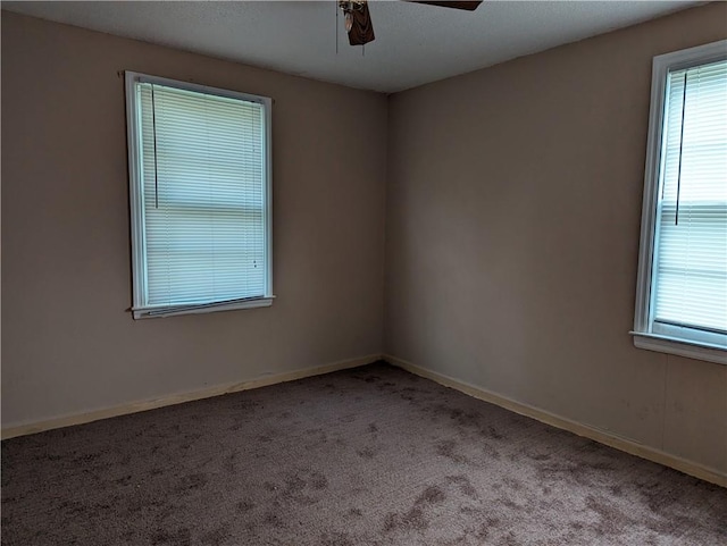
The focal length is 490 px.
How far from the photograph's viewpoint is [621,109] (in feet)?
9.26

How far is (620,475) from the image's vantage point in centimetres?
260

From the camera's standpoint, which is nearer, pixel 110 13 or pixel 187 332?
pixel 110 13

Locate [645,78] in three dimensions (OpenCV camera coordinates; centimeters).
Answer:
(156, -108, 271)

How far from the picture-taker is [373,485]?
248cm

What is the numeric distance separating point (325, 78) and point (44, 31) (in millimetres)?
1915

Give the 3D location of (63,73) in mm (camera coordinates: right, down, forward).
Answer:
(-1818, -1210, 2965)

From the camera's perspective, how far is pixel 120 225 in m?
3.20

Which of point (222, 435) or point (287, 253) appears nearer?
point (222, 435)

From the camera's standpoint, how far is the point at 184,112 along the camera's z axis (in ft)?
11.1

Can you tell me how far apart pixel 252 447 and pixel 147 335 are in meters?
1.15

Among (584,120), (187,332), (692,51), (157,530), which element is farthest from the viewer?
(187,332)

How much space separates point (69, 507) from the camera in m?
2.25

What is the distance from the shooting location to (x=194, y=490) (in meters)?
2.40

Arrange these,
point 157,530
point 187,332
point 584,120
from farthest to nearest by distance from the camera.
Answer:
1. point 187,332
2. point 584,120
3. point 157,530

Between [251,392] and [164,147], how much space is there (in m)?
1.90

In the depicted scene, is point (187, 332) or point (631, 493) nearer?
point (631, 493)

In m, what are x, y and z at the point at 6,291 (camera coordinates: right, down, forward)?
(-2.09, 0.11, 2.87)

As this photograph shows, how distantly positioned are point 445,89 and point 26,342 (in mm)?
3406

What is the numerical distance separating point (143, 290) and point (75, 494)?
1.34 m

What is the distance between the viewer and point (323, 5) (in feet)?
8.58

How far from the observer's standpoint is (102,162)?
3.12 metres

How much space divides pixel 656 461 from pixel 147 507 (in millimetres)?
2681
